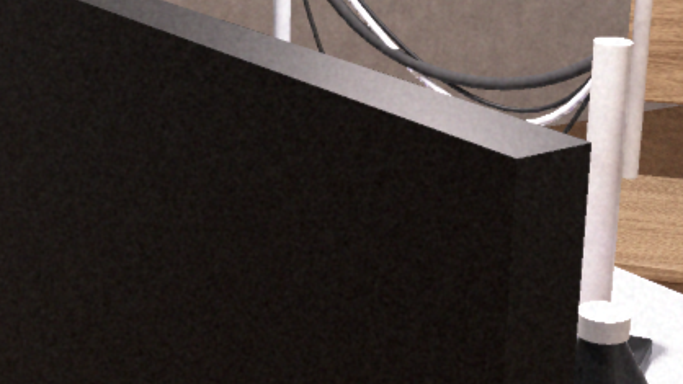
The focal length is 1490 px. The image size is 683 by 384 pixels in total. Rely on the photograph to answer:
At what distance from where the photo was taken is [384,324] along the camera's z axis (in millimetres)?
320

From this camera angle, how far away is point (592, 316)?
32.34 inches

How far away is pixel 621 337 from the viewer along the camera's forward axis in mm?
819

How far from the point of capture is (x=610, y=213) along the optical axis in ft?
3.404

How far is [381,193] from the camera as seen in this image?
313 millimetres

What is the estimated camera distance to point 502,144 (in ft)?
0.939

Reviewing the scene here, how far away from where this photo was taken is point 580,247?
0.970 feet

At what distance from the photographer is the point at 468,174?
290 millimetres
